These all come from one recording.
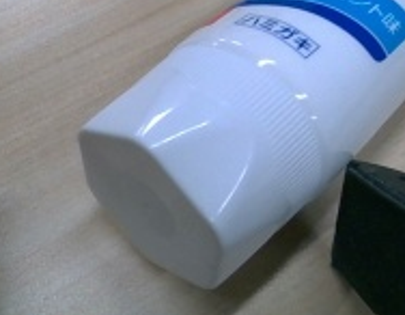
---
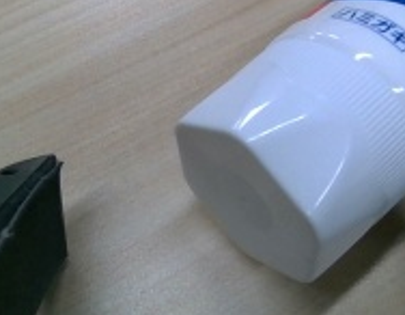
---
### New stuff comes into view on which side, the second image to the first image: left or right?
right

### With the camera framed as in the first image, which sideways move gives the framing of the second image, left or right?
left

